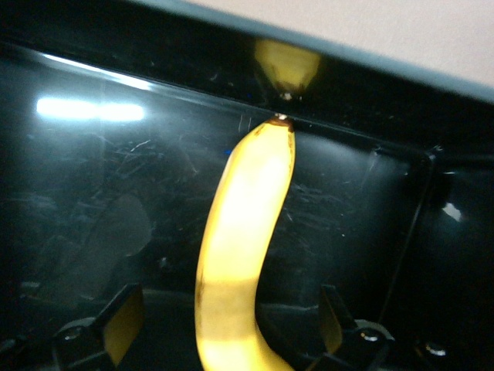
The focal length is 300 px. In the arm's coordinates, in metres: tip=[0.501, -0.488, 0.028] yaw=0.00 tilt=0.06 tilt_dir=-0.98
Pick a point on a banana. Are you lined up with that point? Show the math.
Banana: at (252, 187)
Where the gripper would land: (230, 302)
Offset right in the picture ~ 0.013 m
Offset up in the picture ~ 0.065 m
Picture right, in the arm's axes = (cos(yaw), sin(yaw)) = (cos(0.00), sin(0.00)) = (1.000, 0.000)
Picture up, in the arm's axes = (-sin(yaw), cos(yaw)) = (0.000, 1.000)
Move = offset right * picture right + offset up * picture up = 0.013 * (1.000, 0.000) + 0.065 * (0.000, 1.000) = (0.013, 0.065) m
New position = tip + move = (0.501, -0.488) + (0.013, 0.065) = (0.514, -0.423) m
Length of the move = sqrt(0.013**2 + 0.065**2) = 0.066 m
Lined up (within 0.02 m)? 0.066 >= 0.02, so no
